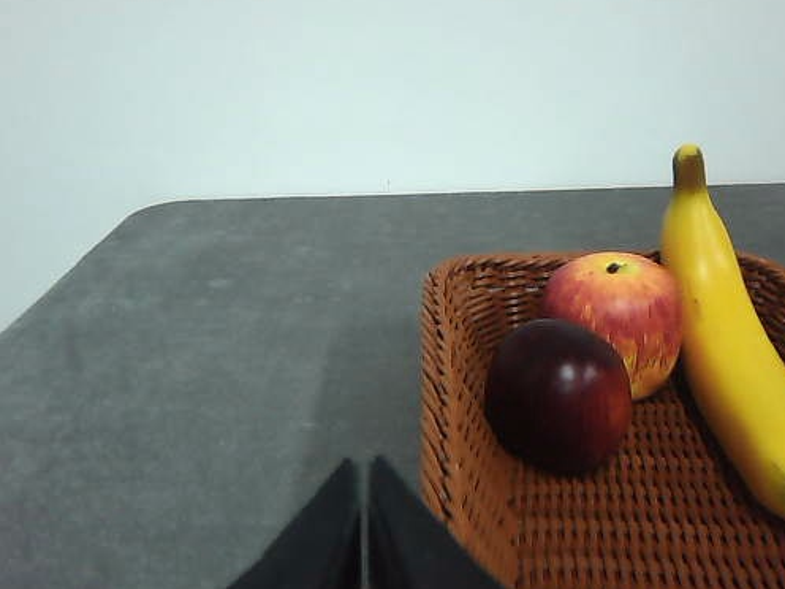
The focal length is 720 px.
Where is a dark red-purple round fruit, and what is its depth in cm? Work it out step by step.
Pixel: (559, 385)
Edge pixels: (489, 370), (629, 421)
Size in pixels = sqrt((629 - 489)**2 + (421 - 370)**2) = 149 px
Real size ~ 6.2 cm
Depth = focal length * real size / size in pixels = 720 * 6.2 / 149 = 30.0 cm
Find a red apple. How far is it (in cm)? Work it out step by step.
Pixel: (622, 296)
Edge pixels: (571, 262), (676, 358)
Size in pixels = sqrt((676 - 571)**2 + (358 - 262)**2) = 142 px
Real size ~ 6.8 cm
Depth = focal length * real size / size in pixels = 720 * 6.8 / 142 = 34.5 cm
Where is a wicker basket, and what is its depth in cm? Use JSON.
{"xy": [649, 558], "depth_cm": 27.9}
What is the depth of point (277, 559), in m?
0.088
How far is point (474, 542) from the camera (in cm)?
23.6
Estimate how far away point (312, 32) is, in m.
0.663
